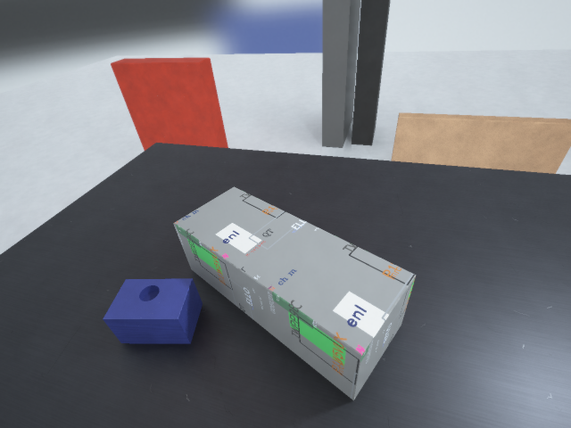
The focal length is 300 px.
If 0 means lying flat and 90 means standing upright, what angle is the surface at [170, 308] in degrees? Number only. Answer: 0
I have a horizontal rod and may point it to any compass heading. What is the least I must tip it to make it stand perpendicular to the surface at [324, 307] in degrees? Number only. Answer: 90
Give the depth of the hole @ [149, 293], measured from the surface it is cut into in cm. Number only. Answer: 1
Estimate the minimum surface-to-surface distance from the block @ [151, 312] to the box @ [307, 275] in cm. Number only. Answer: 2
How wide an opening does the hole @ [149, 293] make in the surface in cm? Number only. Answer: 2
